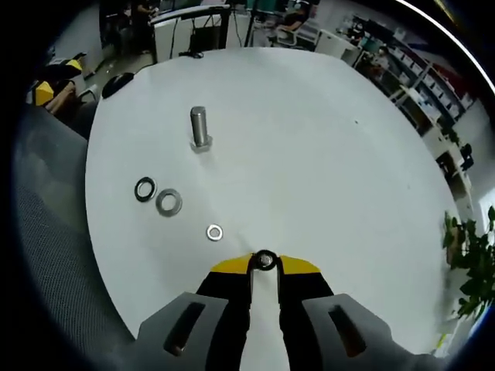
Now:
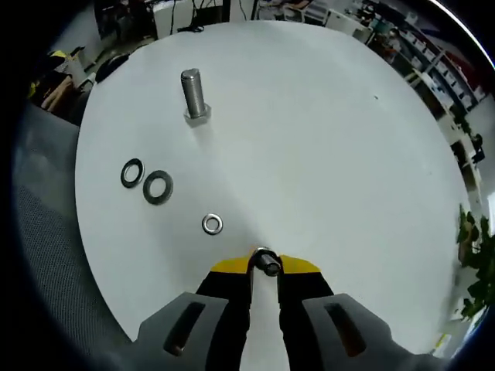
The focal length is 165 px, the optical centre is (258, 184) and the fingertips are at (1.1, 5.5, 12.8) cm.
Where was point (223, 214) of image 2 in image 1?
[225, 224]
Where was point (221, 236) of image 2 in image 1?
[222, 243]
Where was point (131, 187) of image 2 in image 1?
[144, 201]
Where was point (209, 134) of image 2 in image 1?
[211, 160]
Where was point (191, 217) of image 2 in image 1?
[197, 227]
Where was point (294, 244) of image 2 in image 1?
[292, 249]
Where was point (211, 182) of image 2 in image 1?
[213, 199]
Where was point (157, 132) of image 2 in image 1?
[166, 155]
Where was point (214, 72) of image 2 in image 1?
[214, 97]
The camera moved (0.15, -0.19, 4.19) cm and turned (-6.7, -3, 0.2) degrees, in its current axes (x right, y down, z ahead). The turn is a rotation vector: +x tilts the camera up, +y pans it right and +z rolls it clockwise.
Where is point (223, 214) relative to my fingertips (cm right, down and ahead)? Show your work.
In image 1: (225, 224)
Lens distortion: too large to triangulate
Estimated depth ≈ 14.6 cm
Right of the camera = (x - centre x) · depth / focal length = (223 - 258) · 14.6 / 165 = -3.1 cm
Down from the camera = (y - centre y) · depth / focal length = (214 - 184) · 14.6 / 165 = 2.7 cm
Offset = (right, down, depth) - fingertips = (-3.1, 2.7, 14.6) - (1.1, 5.5, 12.8) = (-4.2, -2.8, 1.8) cm
Between the fingers? no
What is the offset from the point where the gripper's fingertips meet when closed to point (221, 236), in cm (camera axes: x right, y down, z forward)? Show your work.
In image 1: (222, 243)
Lens distortion: too large to triangulate
Estimated depth ≈ 13.9 cm
Right of the camera ≈ -3.3 cm
Down from the camera ≈ 4.7 cm
Offset = (right, down, depth) - fingertips = (-3.3, 4.7, 13.9) - (1.1, 5.5, 12.8) = (-4.4, -0.8, 1.1) cm
Between the fingers? maybe
